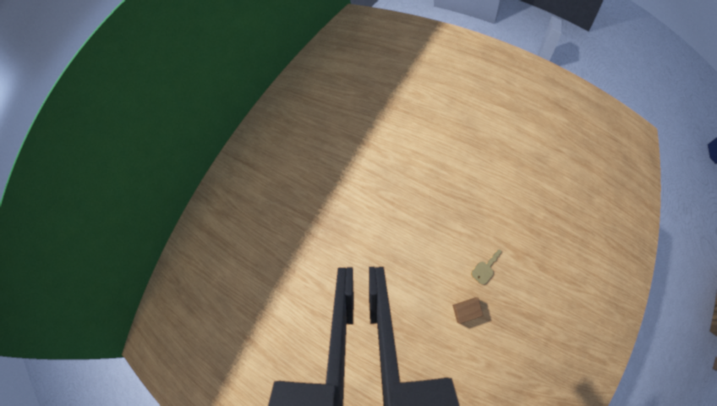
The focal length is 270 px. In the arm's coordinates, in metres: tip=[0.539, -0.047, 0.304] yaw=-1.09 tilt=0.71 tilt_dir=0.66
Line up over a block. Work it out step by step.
Block: pixel (467, 310)
Where the gripper would land if lowered vertically: (392, 291)
Gap right in the image ~ 0.099 m
Gap up in the image ~ -0.033 m
Image right, in the arm's axes = (cos(yaw), sin(yaw)) = (cos(-1.09), sin(-1.09)) = (0.462, -0.887)
Image up, in the arm's axes = (-sin(yaw), cos(yaw)) = (0.887, 0.462)
Move = gap right * image right + gap up * image up = 0.099 * (0.462, -0.887) + (-0.033) * (0.887, 0.462) = (0.016, -0.103) m
Target = tip + move = (0.539, -0.047) + (0.016, -0.103) = (0.555, -0.150) m
Distance to move = sqrt(0.016**2 + (-0.103)**2) = 0.104 m
Already lined up (within 0.02 m)? 0.104 >= 0.02, so no
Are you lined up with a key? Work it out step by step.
Key: pixel (484, 269)
Where the gripper would land if lowered vertically: (392, 291)
Gap right in the image ~ 0.131 m
Gap up in the image ~ 0.020 m
Image right, in the arm's axes = (cos(yaw), sin(yaw)) = (cos(-1.09), sin(-1.09)) = (0.462, -0.887)
Image up, in the arm's axes = (-sin(yaw), cos(yaw)) = (0.887, 0.462)
Move = gap right * image right + gap up * image up = 0.131 * (0.462, -0.887) + 0.020 * (0.887, 0.462) = (0.078, -0.107) m
Target = tip + move = (0.539, -0.047) + (0.078, -0.107) = (0.617, -0.154) m
Distance to move = sqrt(0.078**2 + (-0.107)**2) = 0.132 m
Lined up (within 0.02 m)? 0.132 >= 0.02, so no
